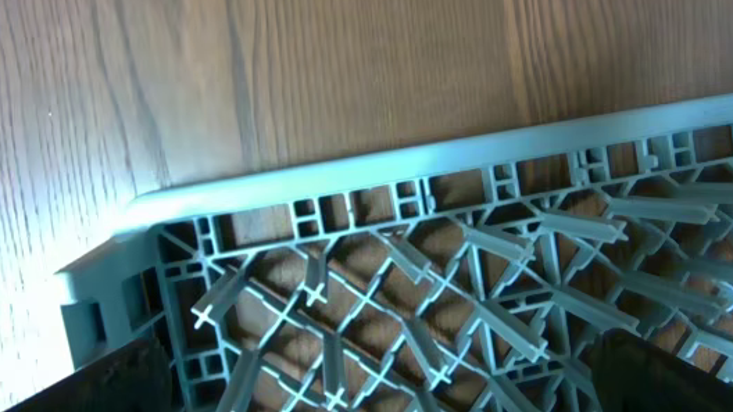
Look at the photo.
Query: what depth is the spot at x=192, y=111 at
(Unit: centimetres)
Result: About 30 cm from the camera.
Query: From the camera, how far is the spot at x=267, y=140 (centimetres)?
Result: The camera is 30 cm from the spot at x=267, y=140.
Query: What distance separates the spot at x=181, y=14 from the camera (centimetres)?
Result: 29 cm.
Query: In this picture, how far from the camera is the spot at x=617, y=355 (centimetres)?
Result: The spot at x=617, y=355 sits about 8 cm away.
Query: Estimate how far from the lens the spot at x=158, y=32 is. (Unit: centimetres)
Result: I'd estimate 29 cm.
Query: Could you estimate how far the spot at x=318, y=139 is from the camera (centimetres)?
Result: I'd say 31 cm.
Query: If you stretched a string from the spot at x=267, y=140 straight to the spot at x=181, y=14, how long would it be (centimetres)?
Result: They're about 10 cm apart.
